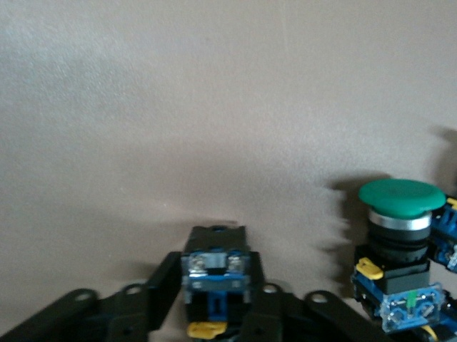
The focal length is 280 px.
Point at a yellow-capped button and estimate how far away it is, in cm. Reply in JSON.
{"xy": [207, 330], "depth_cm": 12.7}
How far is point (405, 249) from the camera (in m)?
0.14
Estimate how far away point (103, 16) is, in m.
0.13
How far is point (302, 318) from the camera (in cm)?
10.6
